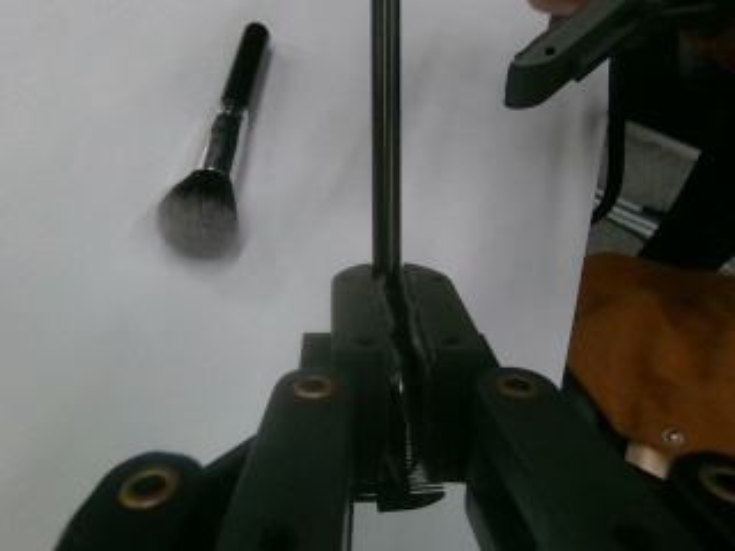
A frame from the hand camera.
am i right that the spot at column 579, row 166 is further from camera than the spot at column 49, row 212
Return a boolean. true
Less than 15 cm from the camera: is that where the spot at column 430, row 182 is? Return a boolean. false
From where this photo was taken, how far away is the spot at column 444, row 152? roughly 29.2 cm
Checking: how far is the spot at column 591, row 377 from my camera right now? roughly 29.9 cm
